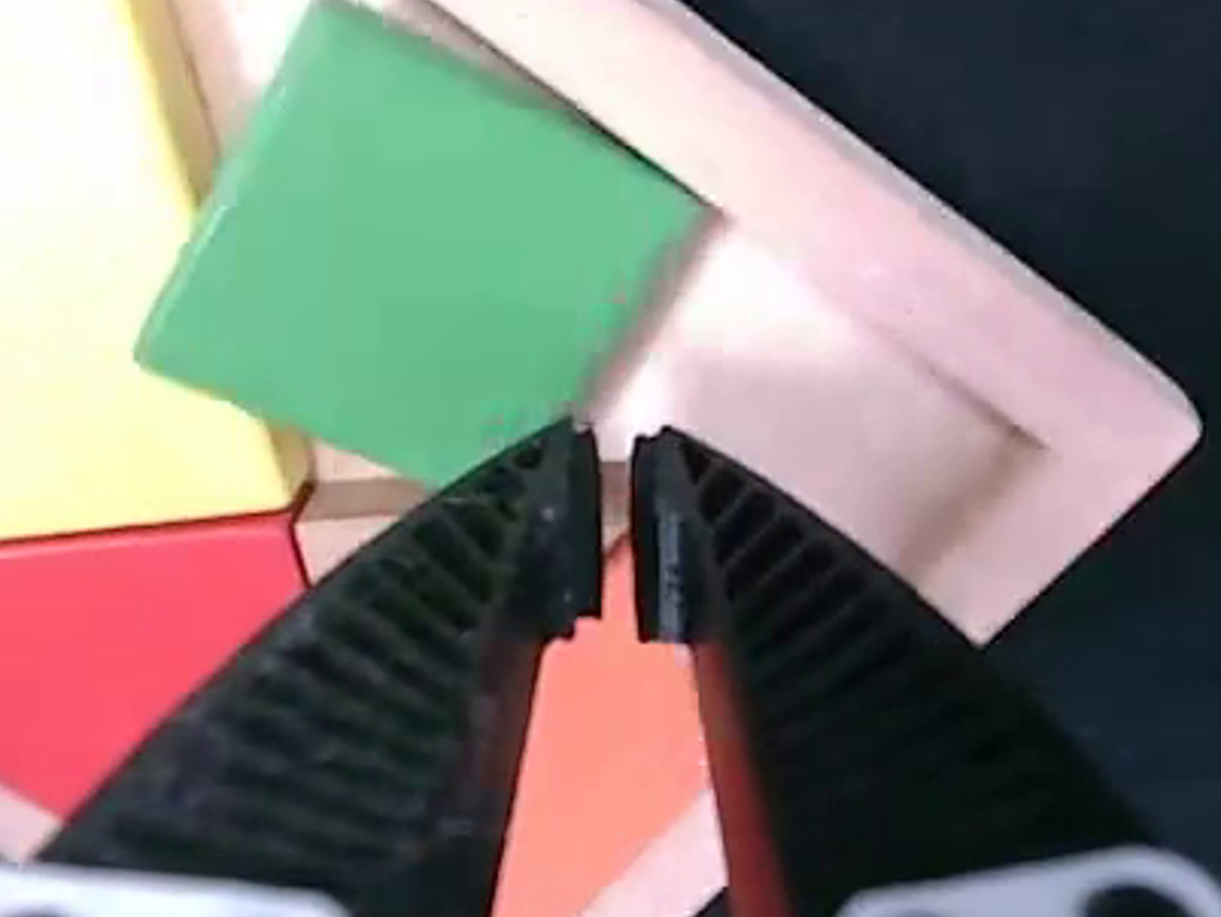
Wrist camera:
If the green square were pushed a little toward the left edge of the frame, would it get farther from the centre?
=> Yes.
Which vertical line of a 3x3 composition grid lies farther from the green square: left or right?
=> Right.
